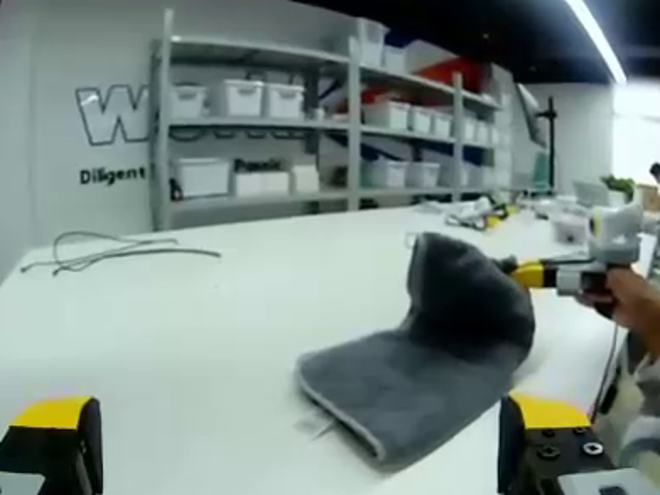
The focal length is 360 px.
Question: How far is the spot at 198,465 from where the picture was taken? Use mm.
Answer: Approximately 244 mm.

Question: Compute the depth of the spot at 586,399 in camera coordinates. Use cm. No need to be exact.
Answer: Approximately 31 cm.

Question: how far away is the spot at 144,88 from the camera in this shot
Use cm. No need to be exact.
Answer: Approximately 234 cm.

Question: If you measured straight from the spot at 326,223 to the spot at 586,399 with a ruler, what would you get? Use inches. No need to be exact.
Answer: Approximately 41 in.

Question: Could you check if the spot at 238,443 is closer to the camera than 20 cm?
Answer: No.

